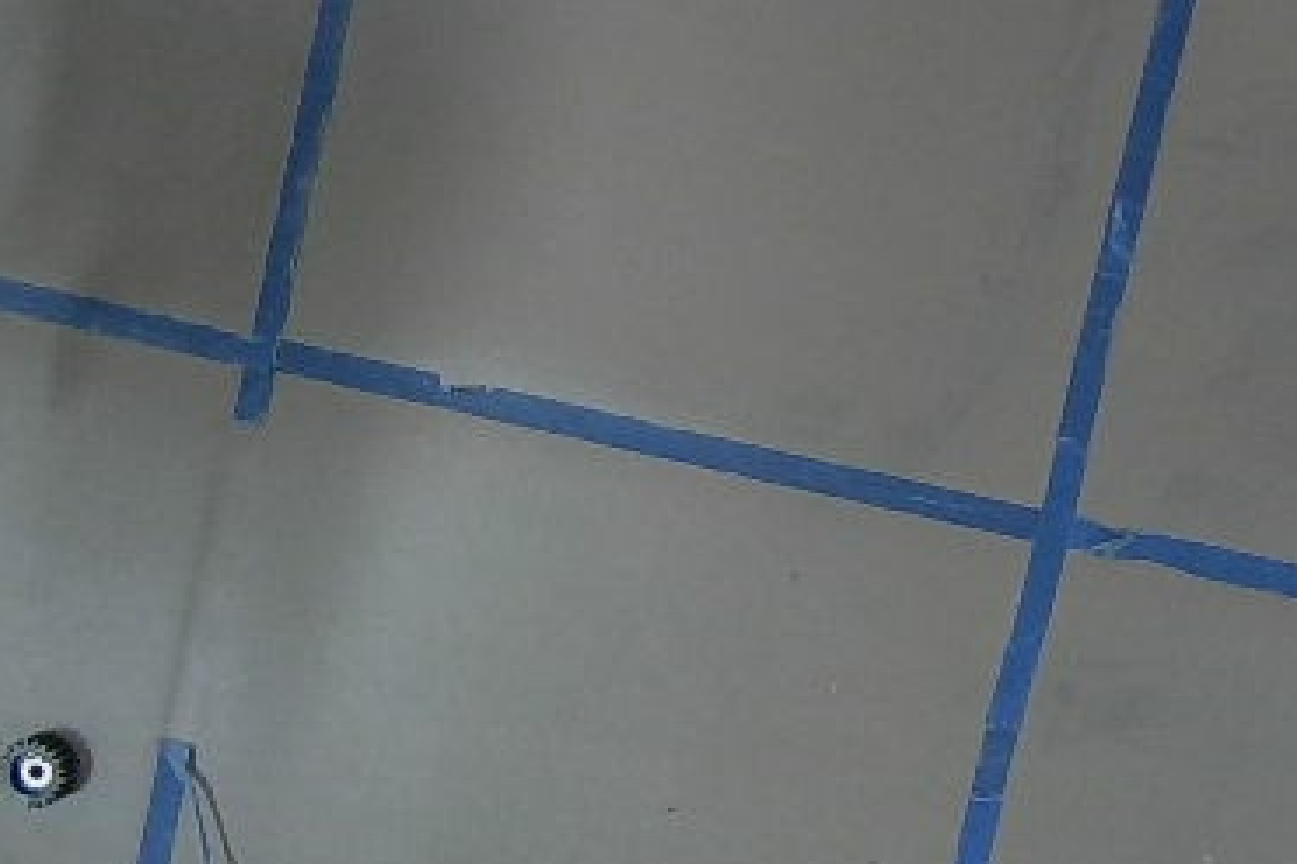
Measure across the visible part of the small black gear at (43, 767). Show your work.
True size ≈ 2.6 cm
Opposite edges: (8, 785), (86, 746)
Size in pixels = √((86 - 8)² + (785 - 746)²) = 87 px
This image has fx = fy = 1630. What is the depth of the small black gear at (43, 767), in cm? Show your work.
Depth = focal length · true size / size in pixels = 1630 · 2.6 / 87 = 48.7 cm
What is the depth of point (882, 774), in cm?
49.8
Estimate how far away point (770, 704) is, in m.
0.498
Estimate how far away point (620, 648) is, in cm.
49.9
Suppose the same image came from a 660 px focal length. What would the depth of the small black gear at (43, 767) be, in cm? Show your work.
Depth = focal length · true size / size in pixels = 660 · 2.6 / 87 = 19.7 cm
